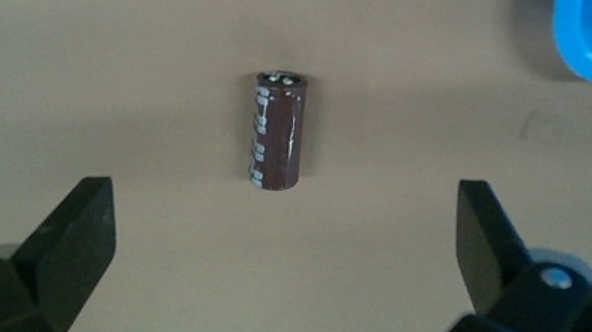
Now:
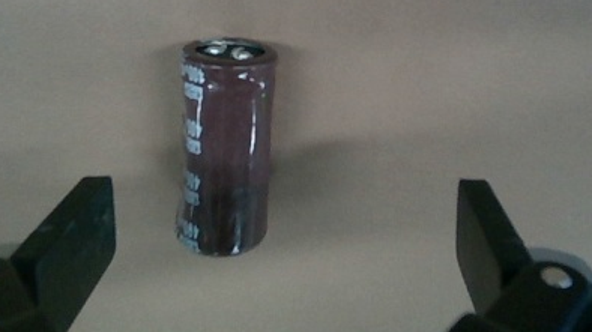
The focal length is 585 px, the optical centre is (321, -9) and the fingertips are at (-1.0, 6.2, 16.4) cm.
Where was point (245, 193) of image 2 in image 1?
[288, 156]
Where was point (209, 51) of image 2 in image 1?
[270, 79]
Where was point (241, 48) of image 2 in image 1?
[287, 78]
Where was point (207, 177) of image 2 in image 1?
[268, 146]
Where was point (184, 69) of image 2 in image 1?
[257, 88]
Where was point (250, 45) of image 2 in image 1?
[292, 76]
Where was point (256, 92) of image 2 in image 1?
[295, 102]
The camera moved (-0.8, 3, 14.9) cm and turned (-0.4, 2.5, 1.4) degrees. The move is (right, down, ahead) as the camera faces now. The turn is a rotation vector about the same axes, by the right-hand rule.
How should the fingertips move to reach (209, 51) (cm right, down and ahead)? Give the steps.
In image 1: (270, 79)
Lens distortion: small
Without the rotation = (270, 79) rotated by (0.4, -2.5, -1.4) degrees = (246, 77)
Disparity in x = 246 - 209 = 37 px
Pixels from centre = 246 - 321 = -75 px
Depth = (focal length * move right - pixels from centre * move ahead) / disparity = (585 * (-0.8) - (-75) * 14.9) / 37 = (-468 - (-1117.5)) / 37 = 649.5 / 37 = 17.6 cm
Right of the camera = (x - centre x) * depth / focal length = (209 - 321) * 17.6 / 585 = -3.4 cm
Down from the camera = (y - centre y) * depth / focal length = (51 - (-9)) * 17.6 / 585 = 1.8 cm
From the fingertips = (right, down, depth) - fingertips = (-3.4, 1.8, 17.6) - (-1.0, 6.2, 16.4) = (-2.4, -4.4, 1.2) cm
Would the fingertips close on that exact spot? no
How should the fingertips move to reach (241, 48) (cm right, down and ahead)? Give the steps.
In image 1: (287, 78)
Lens distortion: small
Without the rotation = (287, 78) rotated by (0.4, -2.5, -1.4) degrees = (263, 75)
Disparity in y = 75 - 48 = 27 px
Pixels from centre = 75 - (-9) = 84 px
Depth = (focal length * move down - pixels from centre * move ahead) / disparity = (585 * 3 - 84 * 14.9) / 27 = (1755 - 1251.6) / 27 = 503.4 / 27 = 18.6 cm
Right of the camera = (x - centre x) * depth / focal length = (241 - 321) * 18.6 / 585 = -2.5 cm
Down from the camera = (y - centre y) * depth / focal length = (48 - (-9)) * 18.6 / 585 = 1.8 cm
From the fingertips = (right, down, depth) - fingertips = (-2.5, 1.8, 18.6) - (-1.0, 6.2, 16.4) = (-1.5, -4.4, 2.2) cm
Would the fingertips close on that exact spot? no
